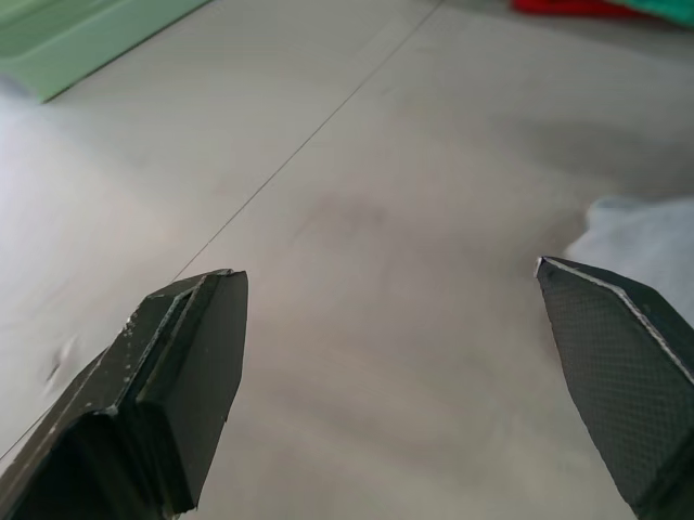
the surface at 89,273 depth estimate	227mm
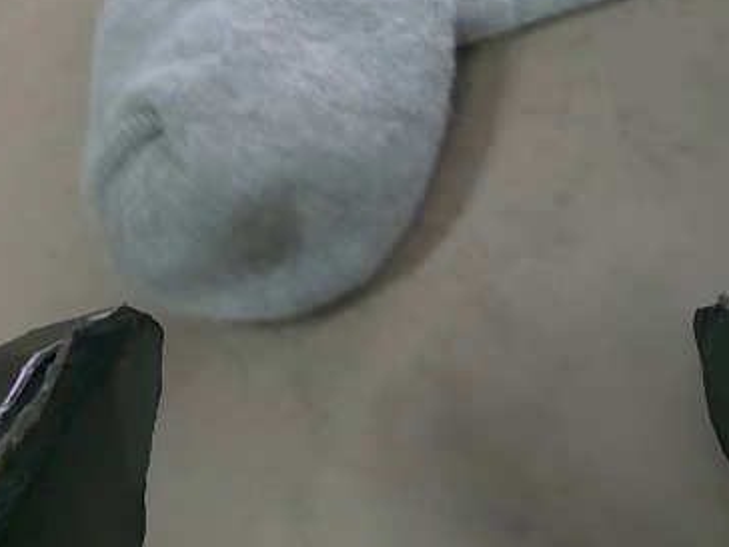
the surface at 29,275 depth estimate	185mm
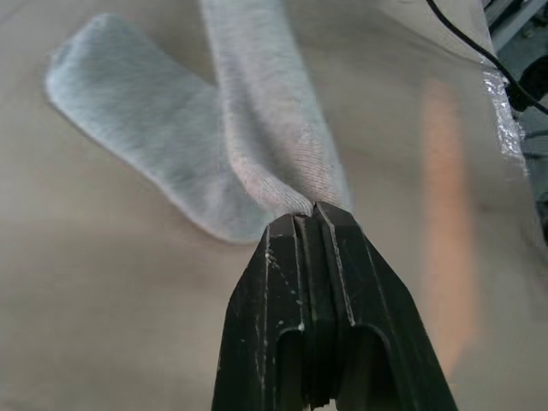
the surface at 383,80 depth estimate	288mm
